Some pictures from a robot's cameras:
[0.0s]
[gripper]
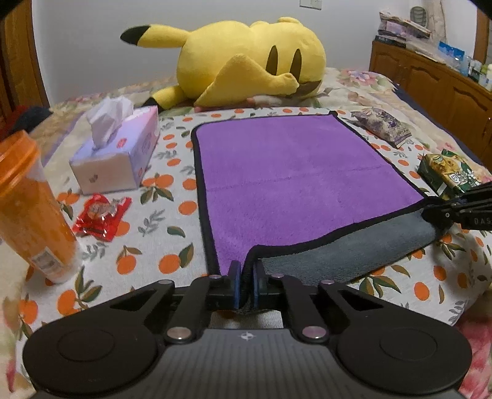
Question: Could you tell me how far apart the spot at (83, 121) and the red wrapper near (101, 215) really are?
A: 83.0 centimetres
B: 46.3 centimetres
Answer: B

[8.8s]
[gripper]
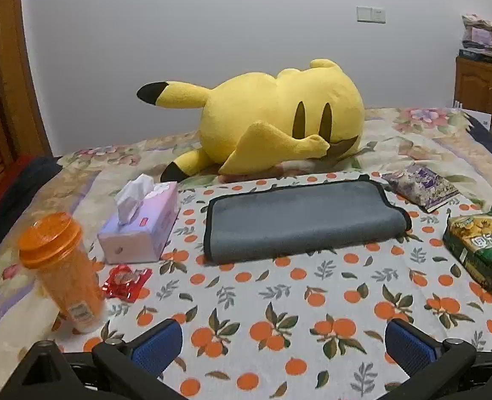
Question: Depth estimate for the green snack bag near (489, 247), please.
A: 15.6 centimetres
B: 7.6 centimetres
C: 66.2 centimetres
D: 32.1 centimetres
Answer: D

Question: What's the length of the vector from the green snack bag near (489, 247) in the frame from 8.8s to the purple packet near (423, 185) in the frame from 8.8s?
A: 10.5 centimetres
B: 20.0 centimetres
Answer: B

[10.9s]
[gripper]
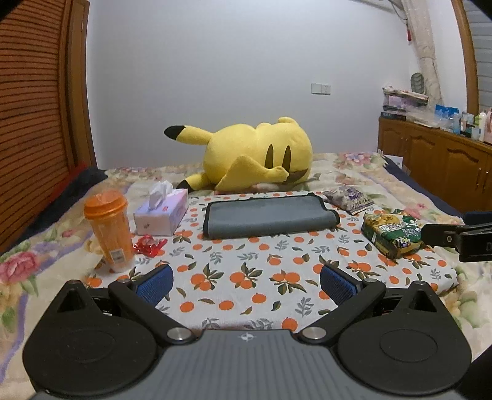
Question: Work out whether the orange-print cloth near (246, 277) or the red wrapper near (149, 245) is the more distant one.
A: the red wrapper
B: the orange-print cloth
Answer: A

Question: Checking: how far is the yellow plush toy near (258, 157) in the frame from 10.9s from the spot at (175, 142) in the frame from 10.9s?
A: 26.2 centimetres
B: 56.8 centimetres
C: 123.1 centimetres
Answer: C

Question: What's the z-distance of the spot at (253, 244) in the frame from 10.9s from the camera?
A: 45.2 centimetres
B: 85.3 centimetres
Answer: A

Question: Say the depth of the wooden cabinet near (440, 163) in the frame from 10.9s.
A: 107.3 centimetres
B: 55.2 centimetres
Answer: A

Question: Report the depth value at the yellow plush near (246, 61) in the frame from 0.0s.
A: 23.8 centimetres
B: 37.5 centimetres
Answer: B

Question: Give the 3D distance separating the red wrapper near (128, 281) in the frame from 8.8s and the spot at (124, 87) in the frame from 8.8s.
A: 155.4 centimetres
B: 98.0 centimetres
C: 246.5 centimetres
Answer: A

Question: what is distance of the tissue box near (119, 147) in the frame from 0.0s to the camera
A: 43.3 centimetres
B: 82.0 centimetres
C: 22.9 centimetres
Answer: C

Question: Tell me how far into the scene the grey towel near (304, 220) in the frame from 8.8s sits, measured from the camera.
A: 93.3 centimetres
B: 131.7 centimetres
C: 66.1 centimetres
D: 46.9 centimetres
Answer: D

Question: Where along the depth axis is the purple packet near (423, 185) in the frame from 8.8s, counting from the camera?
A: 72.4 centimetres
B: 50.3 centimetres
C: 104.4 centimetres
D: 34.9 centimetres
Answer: B

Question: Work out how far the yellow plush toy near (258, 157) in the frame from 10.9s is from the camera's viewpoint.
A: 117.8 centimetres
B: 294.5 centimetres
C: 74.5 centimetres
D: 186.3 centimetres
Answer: C

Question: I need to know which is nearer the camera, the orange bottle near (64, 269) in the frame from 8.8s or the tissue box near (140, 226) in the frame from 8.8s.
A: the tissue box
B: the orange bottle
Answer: B

